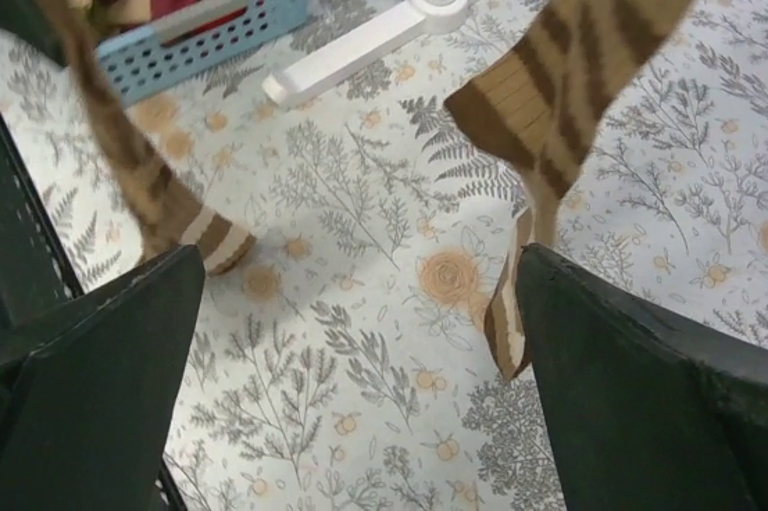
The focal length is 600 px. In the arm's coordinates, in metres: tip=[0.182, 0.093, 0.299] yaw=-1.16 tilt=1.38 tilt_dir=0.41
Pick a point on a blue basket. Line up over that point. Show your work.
Blue basket: at (147, 63)
Spot straight below the gripper: (371, 421)
Error right in the image ≈ -0.181 m
Error up in the image ≈ 0.272 m
Image right, in the arm's axes = (cos(yaw), sin(yaw)) = (cos(-1.16), sin(-1.16)) = (0.399, -0.917)
Image up, in the arm's axes = (-sin(yaw), cos(yaw)) = (0.917, 0.399)
Move = error right * image right + error up * image up = -0.181 * (0.399, -0.917) + 0.272 * (0.917, 0.399) = (0.177, 0.275) m
Target = tip + move = (0.182, 0.093) + (0.177, 0.275) = (0.359, 0.368) m
Distance to move = sqrt(0.177^2 + 0.275^2) = 0.327 m
Lined up already (within 0.02 m)? 0.327 >= 0.02, so no
